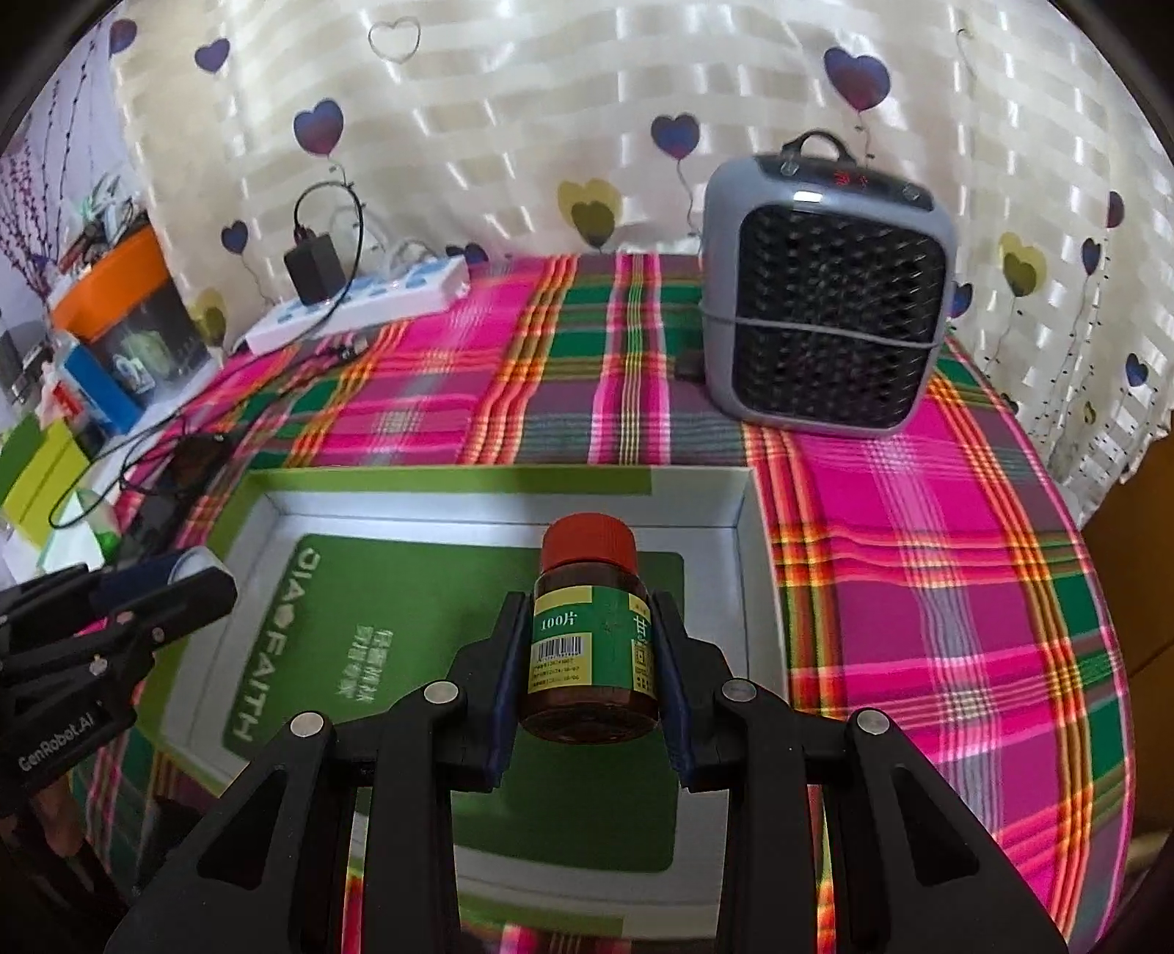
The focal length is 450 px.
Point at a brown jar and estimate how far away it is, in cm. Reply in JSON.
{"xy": [593, 674], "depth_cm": 8.7}
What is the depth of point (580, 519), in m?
0.121
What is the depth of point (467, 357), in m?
0.293
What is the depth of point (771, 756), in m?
0.059
